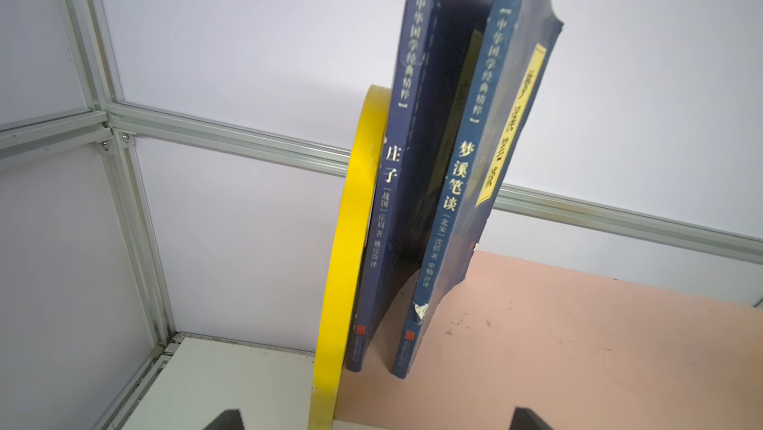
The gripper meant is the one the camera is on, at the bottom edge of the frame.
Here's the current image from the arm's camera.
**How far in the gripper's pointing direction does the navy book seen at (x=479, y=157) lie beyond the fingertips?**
about 5.9 cm

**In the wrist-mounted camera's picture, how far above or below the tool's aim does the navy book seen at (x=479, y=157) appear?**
6.7 cm up

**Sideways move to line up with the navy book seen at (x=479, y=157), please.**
4.1 cm to the right

